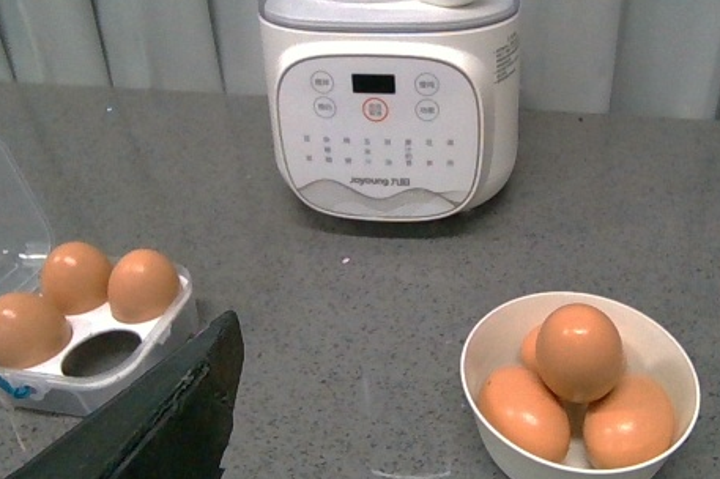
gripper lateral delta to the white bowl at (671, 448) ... Right 9.9 cm
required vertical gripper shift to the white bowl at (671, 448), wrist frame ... Down 17.6 cm
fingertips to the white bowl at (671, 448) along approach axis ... 11.2 cm
